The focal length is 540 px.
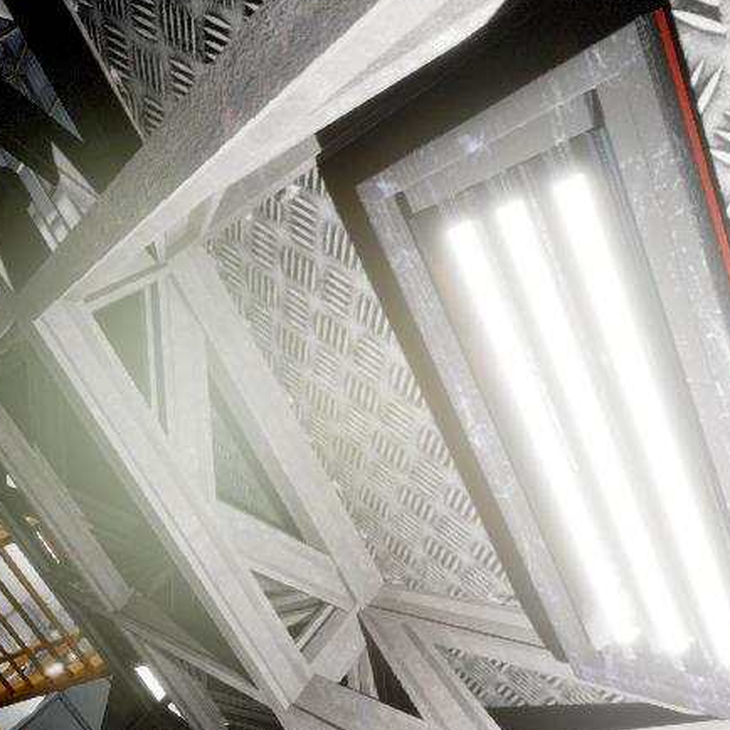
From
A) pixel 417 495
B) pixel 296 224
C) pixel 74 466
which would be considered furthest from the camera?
pixel 74 466

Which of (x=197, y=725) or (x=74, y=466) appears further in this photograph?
(x=74, y=466)

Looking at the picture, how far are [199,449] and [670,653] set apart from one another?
1.70 m

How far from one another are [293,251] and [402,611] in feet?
5.80

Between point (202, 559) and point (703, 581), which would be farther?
point (202, 559)

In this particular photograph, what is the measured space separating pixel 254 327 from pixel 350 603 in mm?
1443

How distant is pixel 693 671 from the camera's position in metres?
1.47

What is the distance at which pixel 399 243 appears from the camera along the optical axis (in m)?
1.33

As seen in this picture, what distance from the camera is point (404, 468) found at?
2.27 metres

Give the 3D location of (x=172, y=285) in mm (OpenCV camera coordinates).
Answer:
(-822, -335, 2222)

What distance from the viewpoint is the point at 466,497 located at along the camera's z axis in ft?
7.03

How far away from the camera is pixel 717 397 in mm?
1191

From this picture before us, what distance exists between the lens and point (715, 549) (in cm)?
133

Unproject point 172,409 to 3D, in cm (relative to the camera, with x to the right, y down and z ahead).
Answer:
(-79, 18, 210)

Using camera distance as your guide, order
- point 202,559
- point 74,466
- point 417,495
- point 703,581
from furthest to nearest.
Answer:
1. point 74,466
2. point 417,495
3. point 202,559
4. point 703,581

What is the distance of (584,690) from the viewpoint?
2292 mm

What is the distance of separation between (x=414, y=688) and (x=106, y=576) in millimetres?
2624

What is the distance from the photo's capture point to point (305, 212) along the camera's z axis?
192 cm

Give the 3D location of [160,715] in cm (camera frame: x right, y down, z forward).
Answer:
(-223, 384, 538)

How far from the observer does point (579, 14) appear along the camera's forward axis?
1268 mm

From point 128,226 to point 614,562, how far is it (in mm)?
1481

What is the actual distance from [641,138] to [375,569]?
2.31m
